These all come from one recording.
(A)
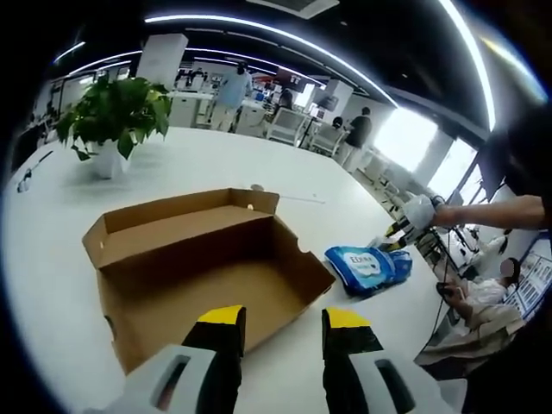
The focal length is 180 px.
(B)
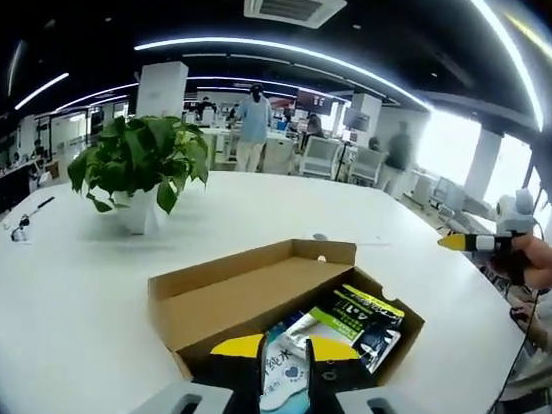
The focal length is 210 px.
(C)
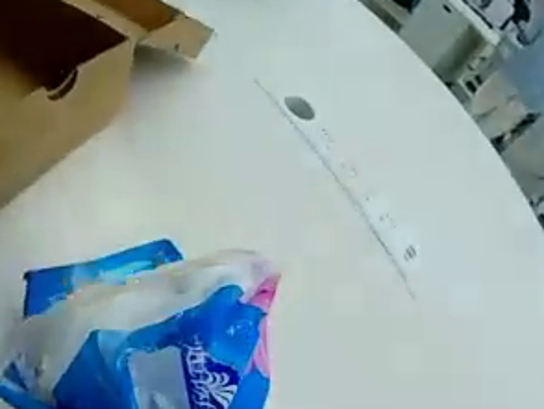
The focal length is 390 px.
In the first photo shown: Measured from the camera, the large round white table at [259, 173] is 0.624 m away.
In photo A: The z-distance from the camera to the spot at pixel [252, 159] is 0.697 m.
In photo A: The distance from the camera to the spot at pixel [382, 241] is 0.451 m.
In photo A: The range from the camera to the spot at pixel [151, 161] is 0.454 m.
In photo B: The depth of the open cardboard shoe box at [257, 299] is 0.254 m.
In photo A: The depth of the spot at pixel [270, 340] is 0.234 m.
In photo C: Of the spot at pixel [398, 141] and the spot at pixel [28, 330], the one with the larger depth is the spot at pixel [398, 141].
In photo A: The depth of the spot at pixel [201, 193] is 0.357 m.
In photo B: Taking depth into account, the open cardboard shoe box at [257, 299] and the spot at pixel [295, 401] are 0.140 m apart.
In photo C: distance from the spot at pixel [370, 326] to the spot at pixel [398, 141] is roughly 0.307 m
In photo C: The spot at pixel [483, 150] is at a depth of 0.761 m.
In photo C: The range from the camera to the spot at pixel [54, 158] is 0.268 m.
